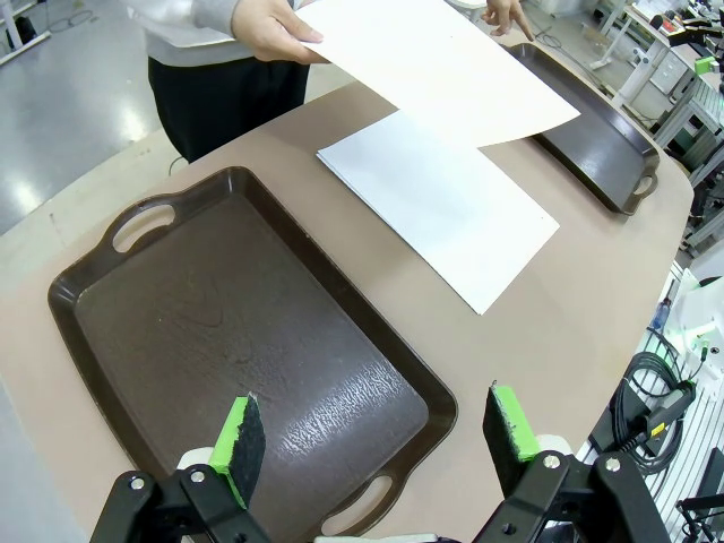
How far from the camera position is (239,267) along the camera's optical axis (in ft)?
1.435

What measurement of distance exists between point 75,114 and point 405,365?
6.885 ft

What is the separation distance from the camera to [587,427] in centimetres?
42.7

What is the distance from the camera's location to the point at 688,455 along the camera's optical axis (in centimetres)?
56.4

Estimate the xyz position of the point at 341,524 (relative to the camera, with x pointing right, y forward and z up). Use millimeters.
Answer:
(-18, 341, -238)

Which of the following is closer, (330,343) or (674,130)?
(330,343)

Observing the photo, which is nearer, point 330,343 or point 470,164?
point 330,343

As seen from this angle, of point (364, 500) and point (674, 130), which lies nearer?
point (364, 500)

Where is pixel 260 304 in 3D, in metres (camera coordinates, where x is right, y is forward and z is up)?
(-0.105, 0.424, -0.032)

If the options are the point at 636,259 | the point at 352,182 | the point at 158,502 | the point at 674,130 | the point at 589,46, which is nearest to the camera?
the point at 158,502

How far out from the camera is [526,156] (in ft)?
1.988

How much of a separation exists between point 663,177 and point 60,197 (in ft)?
6.750

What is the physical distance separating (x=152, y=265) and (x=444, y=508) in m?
0.410

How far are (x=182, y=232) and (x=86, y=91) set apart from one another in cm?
197.8

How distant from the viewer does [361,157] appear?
0.540 meters

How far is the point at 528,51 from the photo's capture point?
29.52 inches

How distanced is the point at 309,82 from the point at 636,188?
1.711 m

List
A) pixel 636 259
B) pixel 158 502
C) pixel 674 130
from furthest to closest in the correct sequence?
pixel 674 130 > pixel 636 259 > pixel 158 502

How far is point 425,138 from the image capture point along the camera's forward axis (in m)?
0.580

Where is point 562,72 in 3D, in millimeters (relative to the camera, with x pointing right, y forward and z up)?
(437, 730, 435)

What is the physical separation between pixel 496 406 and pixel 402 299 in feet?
1.117

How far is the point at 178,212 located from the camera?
447mm

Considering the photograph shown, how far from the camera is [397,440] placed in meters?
0.387
